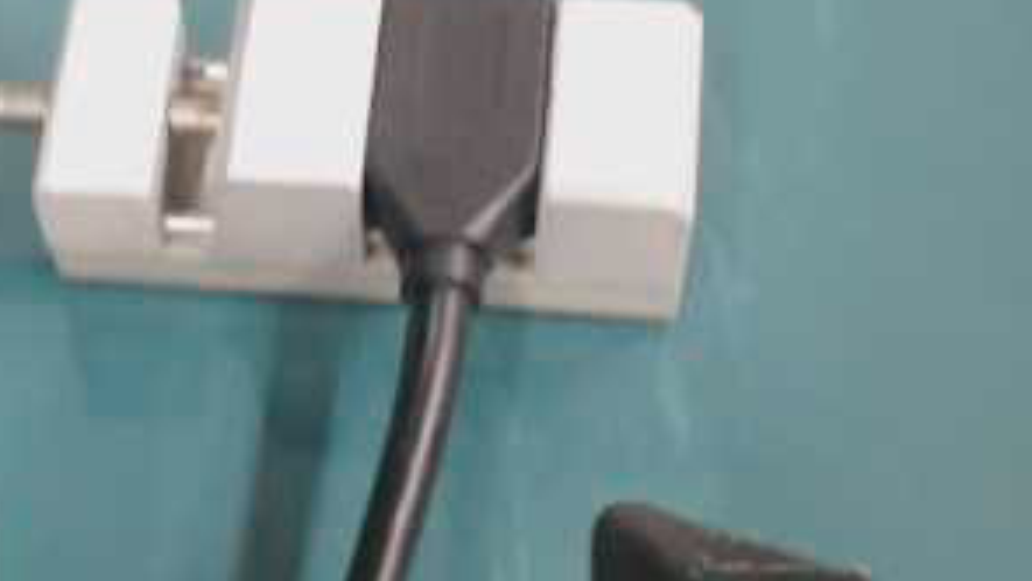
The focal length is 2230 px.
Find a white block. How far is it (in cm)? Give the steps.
Position in the image: (103, 138)
Endpoints: (46, 119), (167, 134)
Apparent size = √((167 - 46)² + (134 - 119)²) = 122 px
Physical size ≈ 1.2 cm
Depth = focal length × physical size / apparent size = 2230 × 1.2 / 122 = 21.9 cm
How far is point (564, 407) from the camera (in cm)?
22.7
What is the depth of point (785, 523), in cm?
21.9
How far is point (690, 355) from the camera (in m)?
0.229
